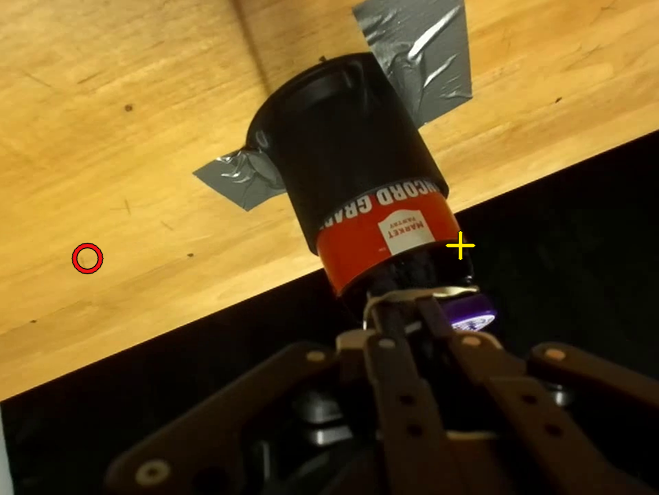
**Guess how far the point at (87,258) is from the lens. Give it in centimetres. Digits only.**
33.0

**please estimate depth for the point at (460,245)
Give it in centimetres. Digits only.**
24.5

